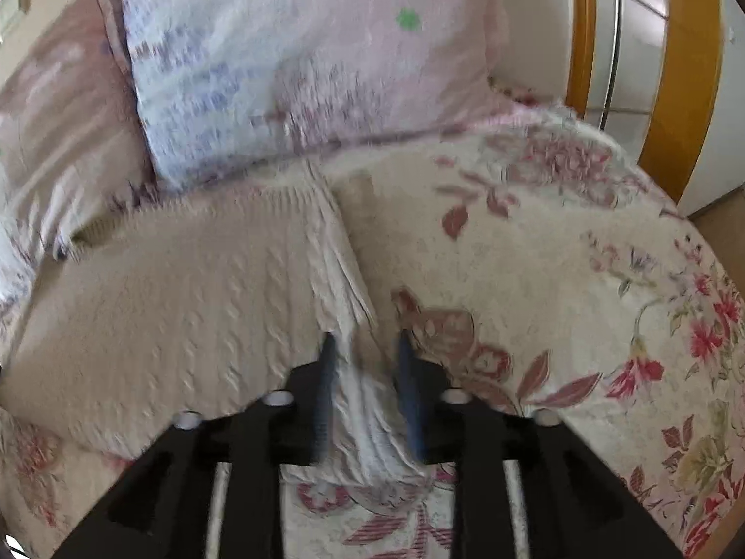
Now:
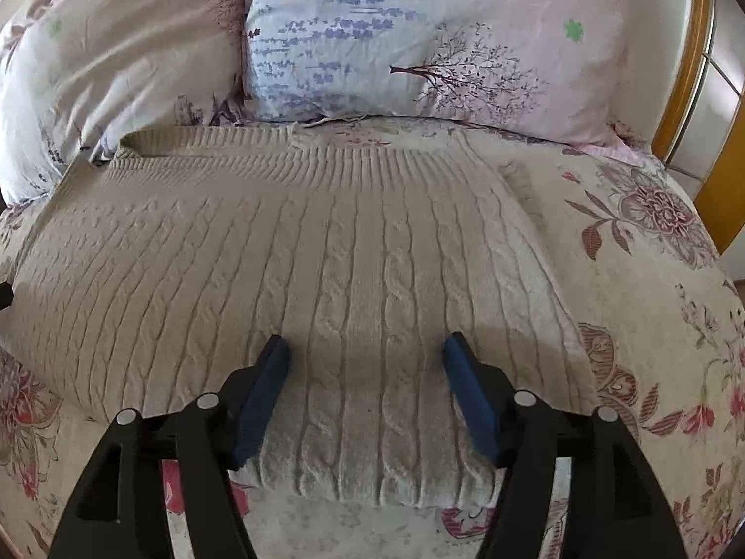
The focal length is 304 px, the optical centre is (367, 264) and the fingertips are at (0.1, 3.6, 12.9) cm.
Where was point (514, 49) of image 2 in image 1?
[351, 63]
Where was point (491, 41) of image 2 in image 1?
[327, 64]
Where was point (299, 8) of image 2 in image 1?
[169, 94]
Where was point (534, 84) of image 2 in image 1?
[381, 87]
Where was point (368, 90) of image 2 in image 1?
[239, 146]
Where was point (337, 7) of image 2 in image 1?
[195, 85]
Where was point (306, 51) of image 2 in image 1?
[184, 129]
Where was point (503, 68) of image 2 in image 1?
[346, 83]
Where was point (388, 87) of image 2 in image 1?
[255, 137]
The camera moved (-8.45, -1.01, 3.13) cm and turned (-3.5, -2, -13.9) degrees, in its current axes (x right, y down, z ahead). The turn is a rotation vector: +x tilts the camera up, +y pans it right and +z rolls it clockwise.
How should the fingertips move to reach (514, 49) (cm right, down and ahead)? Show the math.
Match in image 1: (351, 63)
Lens distortion: too large to triangulate
Depth ≈ 18.4 cm
Right of the camera ≈ 12.4 cm
Down from the camera ≈ -18.0 cm
Offset = (right, down, depth) - fingertips = (12.4, -18.0, 18.4) - (0.1, 3.6, 12.9) = (12.3, -21.6, 5.5) cm
Between the fingers? no
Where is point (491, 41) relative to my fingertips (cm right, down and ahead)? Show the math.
Match in image 1: (327, 64)
Lens distortion: too large to triangulate
Depth ≈ 18.4 cm
Right of the camera ≈ 10.3 cm
Down from the camera ≈ -18.4 cm
Offset = (right, down, depth) - fingertips = (10.3, -18.4, 18.4) - (0.1, 3.6, 12.9) = (10.2, -22.0, 5.5) cm
Between the fingers? no
